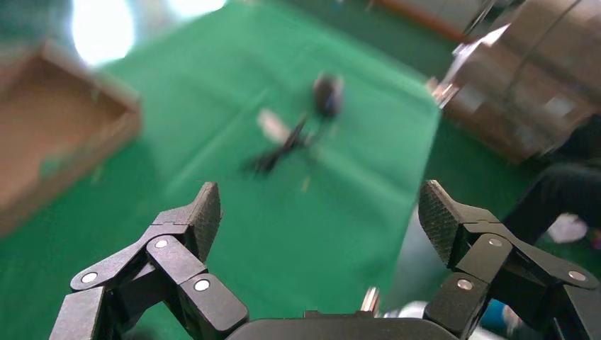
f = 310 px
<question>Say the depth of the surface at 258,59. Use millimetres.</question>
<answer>about 655mm</answer>
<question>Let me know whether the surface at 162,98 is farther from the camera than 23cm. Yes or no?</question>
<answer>yes</answer>
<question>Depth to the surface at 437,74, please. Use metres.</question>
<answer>about 2.590m</answer>
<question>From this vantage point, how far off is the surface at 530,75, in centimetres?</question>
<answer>about 190.1cm</answer>
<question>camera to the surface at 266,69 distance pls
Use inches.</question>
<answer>about 25.2in</answer>
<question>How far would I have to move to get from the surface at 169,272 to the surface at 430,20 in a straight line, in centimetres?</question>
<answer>about 366.8cm</answer>
